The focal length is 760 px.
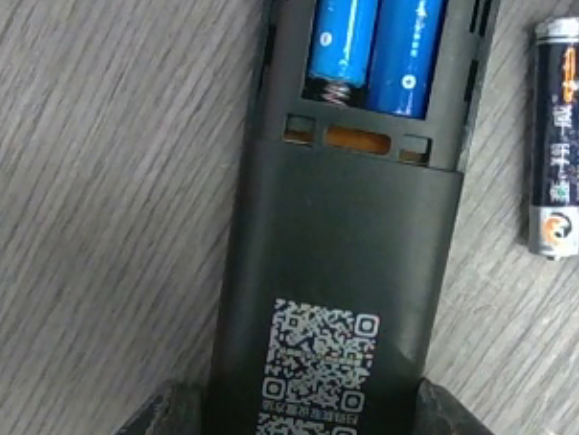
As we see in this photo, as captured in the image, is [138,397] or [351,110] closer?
[351,110]

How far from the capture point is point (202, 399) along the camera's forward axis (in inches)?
5.56

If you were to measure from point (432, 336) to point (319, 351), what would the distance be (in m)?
0.027

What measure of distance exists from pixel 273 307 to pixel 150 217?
1.21 inches

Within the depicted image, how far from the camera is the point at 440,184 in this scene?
13.0 cm

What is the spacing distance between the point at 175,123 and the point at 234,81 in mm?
13

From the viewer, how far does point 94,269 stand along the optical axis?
0.147m

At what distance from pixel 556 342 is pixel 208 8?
0.303 feet

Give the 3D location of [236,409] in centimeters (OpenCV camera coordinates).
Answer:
(-1.0, 3.5, 13.6)

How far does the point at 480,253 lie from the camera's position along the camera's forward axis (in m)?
0.145

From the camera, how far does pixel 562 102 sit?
132 millimetres

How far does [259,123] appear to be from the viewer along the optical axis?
133 mm

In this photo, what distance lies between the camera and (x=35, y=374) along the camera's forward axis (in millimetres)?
150

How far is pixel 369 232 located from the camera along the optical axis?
0.131m

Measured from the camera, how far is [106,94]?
0.142 m

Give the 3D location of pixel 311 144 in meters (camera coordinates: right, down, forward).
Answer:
(0.004, -0.012, 0.130)

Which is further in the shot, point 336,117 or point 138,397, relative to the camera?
point 138,397

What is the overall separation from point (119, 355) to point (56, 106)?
0.049m

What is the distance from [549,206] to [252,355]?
0.060m

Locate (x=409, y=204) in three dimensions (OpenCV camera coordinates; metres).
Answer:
(0.021, -0.002, 0.130)
